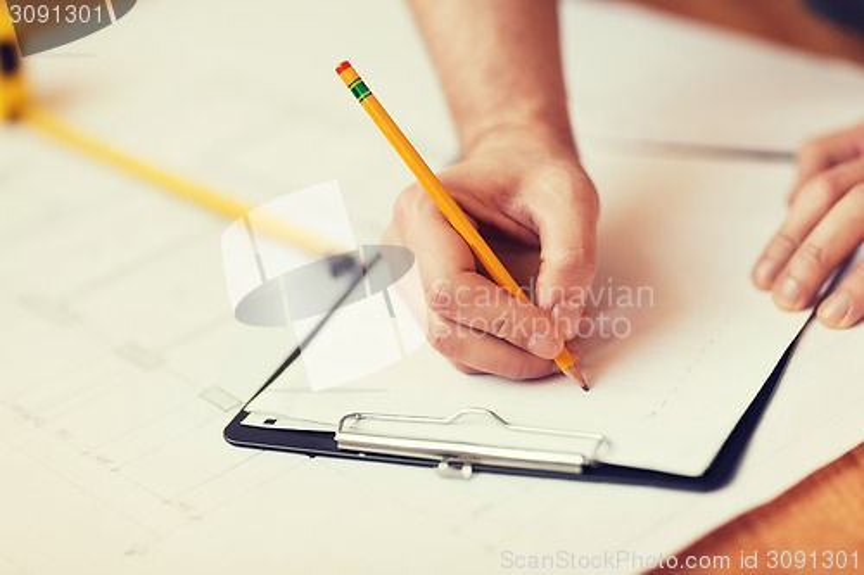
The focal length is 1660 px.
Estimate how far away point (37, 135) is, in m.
0.99
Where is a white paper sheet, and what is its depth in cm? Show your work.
Position in the image: (636, 327)
Endpoints: (253, 410), (781, 213)
Apparent span = sqrt((781 - 253)^2 + (410 - 213)^2) = 564 px
True span ≈ 25.4 cm
Depth = focal length * true span / apparent span = 1660 * 25.4 / 564 = 74.8 cm
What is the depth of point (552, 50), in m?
0.87
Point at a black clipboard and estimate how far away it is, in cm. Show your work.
Position in the image: (498, 461)
Endpoints: (228, 425), (747, 446)
Apparent span = sqrt((747 - 228)^2 + (446 - 425)^2) = 519 px
True span ≈ 21.5 cm
Depth = focal length * true span / apparent span = 1660 * 21.5 / 519 = 68.8 cm
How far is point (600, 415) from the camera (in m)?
0.70
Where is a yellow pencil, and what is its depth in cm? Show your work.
Position in the image: (443, 201)
Endpoints: (339, 66), (588, 387)
Apparent span = sqrt((588 - 339)^2 + (387 - 66)^2) = 406 px
True span ≈ 17.7 cm
Depth = focal length * true span / apparent span = 1660 * 17.7 / 406 = 72.4 cm
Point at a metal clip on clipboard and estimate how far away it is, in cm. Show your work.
Position in the image: (467, 449)
Endpoints: (336, 432), (595, 456)
Apparent span = sqrt((595 - 336)^2 + (456 - 432)^2) = 260 px
True span ≈ 10.7 cm
Depth = focal length * true span / apparent span = 1660 * 10.7 / 260 = 68.3 cm
